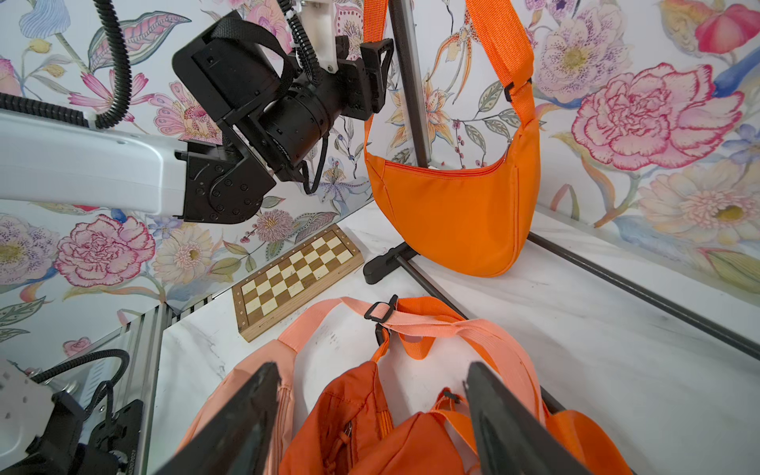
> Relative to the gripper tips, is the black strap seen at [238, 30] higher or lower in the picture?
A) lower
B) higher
B
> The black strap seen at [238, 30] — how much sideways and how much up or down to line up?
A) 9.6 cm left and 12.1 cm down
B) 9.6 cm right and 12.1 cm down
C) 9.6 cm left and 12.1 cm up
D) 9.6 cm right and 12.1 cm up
C
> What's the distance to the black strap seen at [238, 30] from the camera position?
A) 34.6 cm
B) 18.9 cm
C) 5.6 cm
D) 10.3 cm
B
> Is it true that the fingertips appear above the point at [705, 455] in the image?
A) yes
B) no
A
